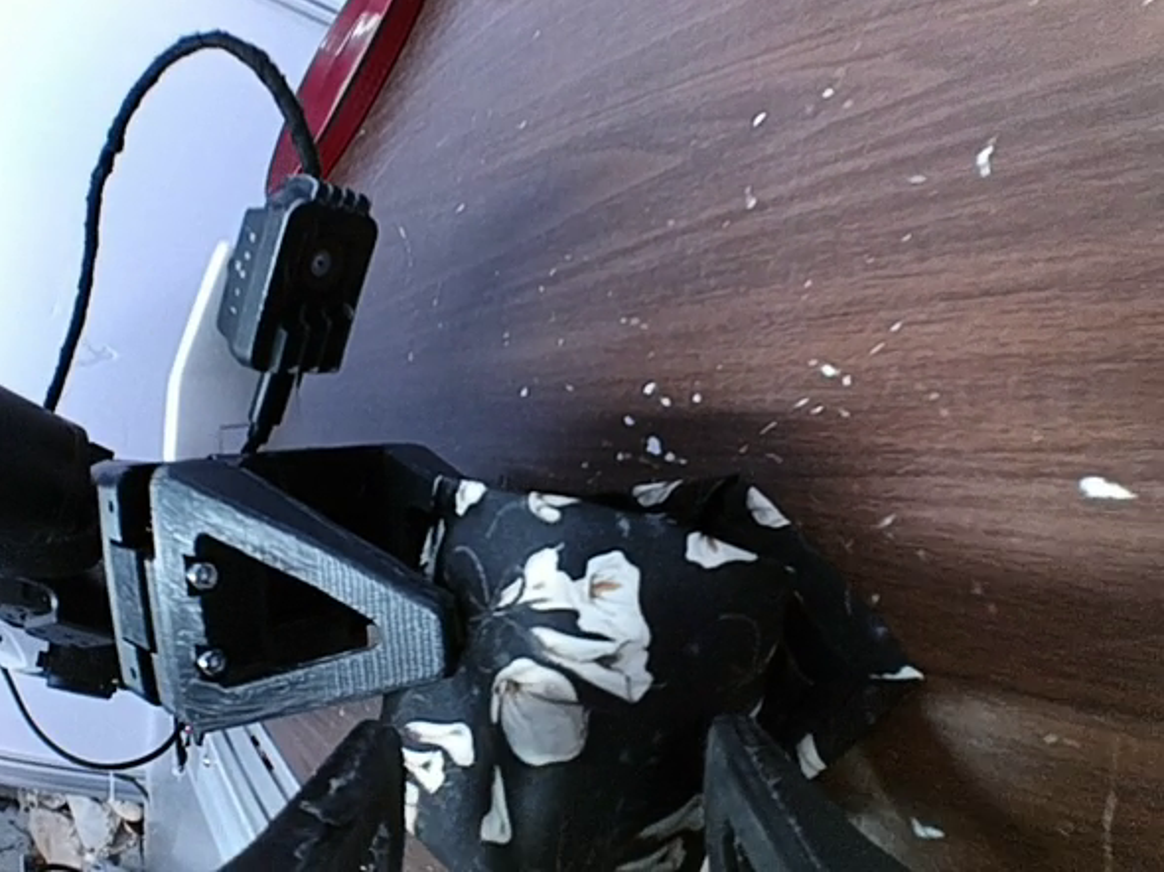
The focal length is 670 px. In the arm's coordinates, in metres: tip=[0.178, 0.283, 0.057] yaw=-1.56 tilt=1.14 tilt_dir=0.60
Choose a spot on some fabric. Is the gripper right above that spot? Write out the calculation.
Fabric: at (657, 610)
Spot straight below the gripper: (552, 755)
Offset right in the image ≈ 0.019 m
Offset up in the image ≈ 0.021 m
Image right, in the arm's axes = (cos(yaw), sin(yaw)) = (cos(-1.56), sin(-1.56)) = (0.011, -1.000)
Image up, in the arm's axes = (-sin(yaw), cos(yaw)) = (1.000, 0.011)
Move = offset right · image right + offset up · image up = 0.019 · (0.011, -1.000) + 0.021 · (1.000, 0.011) = (0.021, -0.019) m
Goal = tip + move = (0.178, 0.283) + (0.021, -0.019) = (0.199, 0.264) m
Length of the move = √(0.021² + (-0.019)²) = 0.028 m
Lined up (within 0.02 m)? 0.028 ≥ 0.02, so no
